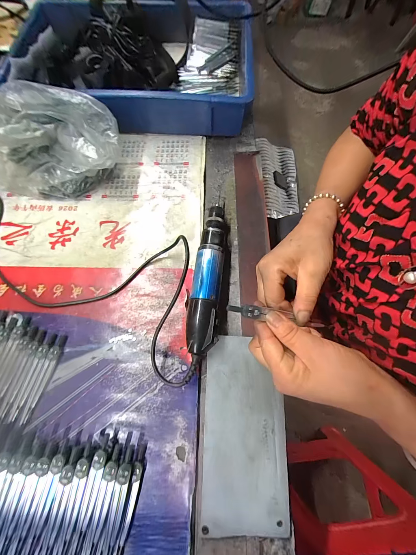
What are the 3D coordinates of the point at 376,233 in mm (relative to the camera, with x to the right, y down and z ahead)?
(154, -40, 209)

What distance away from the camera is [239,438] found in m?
0.264

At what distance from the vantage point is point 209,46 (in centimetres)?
46.5

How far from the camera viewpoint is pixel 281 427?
269mm

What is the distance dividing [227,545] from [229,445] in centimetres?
9.0

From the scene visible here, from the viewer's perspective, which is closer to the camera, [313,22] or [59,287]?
[59,287]

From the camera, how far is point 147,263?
0.346 m

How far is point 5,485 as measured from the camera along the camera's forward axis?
0.246 m

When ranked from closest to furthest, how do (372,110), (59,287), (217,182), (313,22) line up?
(372,110), (59,287), (217,182), (313,22)

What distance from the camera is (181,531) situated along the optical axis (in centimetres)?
24.2

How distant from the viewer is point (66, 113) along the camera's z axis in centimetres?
35.1

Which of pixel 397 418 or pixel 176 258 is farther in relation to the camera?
pixel 176 258

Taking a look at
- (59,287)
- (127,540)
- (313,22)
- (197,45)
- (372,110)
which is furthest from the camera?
(313,22)

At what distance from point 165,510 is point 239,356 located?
0.592 ft

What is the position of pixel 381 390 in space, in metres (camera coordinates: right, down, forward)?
(0.138, 0.090, 0.183)

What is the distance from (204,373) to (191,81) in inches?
21.30

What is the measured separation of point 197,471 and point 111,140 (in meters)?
0.459

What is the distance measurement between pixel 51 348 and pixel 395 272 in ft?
1.295

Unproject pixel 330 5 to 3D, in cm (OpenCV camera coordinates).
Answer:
(89.7, -199.5, 168.2)

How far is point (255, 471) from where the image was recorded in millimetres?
253

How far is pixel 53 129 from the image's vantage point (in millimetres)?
367

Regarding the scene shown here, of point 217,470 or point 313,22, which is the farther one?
point 313,22

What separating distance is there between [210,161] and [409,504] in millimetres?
741
